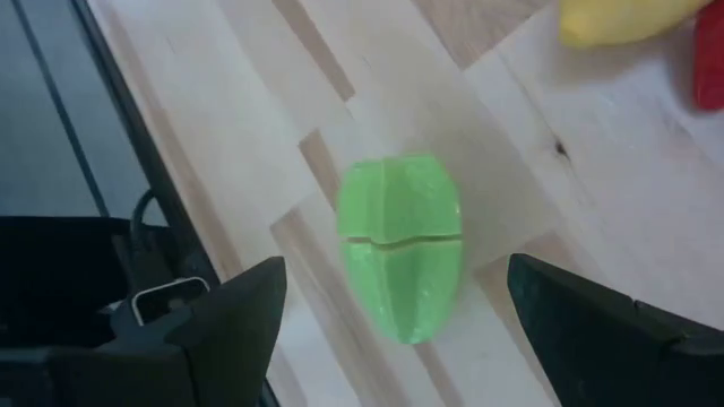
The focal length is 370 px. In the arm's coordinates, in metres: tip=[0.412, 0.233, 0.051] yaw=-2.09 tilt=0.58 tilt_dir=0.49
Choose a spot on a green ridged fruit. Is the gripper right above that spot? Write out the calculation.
Green ridged fruit: at (403, 249)
Where the gripper would land: (430, 252)
Gap right in the image ~ -0.009 m
Gap up in the image ~ 0.001 m
Image right, in the arm's axes = (cos(yaw), sin(yaw)) = (cos(-2.09), sin(-2.09)) = (-0.496, -0.868)
Image up, in the arm's axes = (-sin(yaw), cos(yaw)) = (0.868, -0.496)
Move = gap right * image right + gap up * image up = -0.009 * (-0.496, -0.868) + 0.001 * (0.868, -0.496) = (0.005, 0.007) m
New position = tip + move = (0.412, 0.233) + (0.005, 0.007) = (0.417, 0.240) m
Distance to move = sqrt(0.005**2 + 0.007**2) = 0.009 m
Lined up (within 0.02 m)? 0.009 < 0.02, so yes
